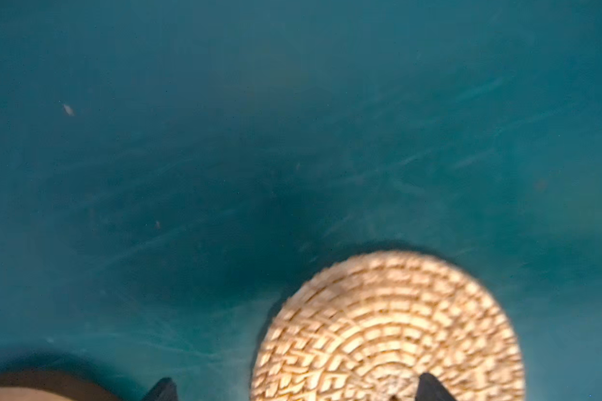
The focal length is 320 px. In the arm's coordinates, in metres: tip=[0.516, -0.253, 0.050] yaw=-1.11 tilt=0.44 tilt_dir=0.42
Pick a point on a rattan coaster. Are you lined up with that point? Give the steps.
Rattan coaster: pixel (389, 317)
Where the gripper would land: (290, 343)
Gap right in the picture ≈ 0.037 m
Gap up in the picture ≈ 0.009 m
Picture right, in the arm's axes = (cos(yaw), sin(yaw)) = (cos(-1.11), sin(-1.11)) = (0.445, -0.896)
Picture up, in the arm's axes = (-sin(yaw), cos(yaw)) = (0.896, 0.445)
Move = gap right × picture right + gap up × picture up = 0.037 × (0.445, -0.896) + 0.009 × (0.896, 0.445) = (0.025, -0.029) m
Target = tip + move = (0.516, -0.253) + (0.025, -0.029) = (0.541, -0.282) m
Length of the move = √(0.025² + (-0.029)²) = 0.038 m
Lined up (within 0.02 m)? 0.038 ≥ 0.02, so no
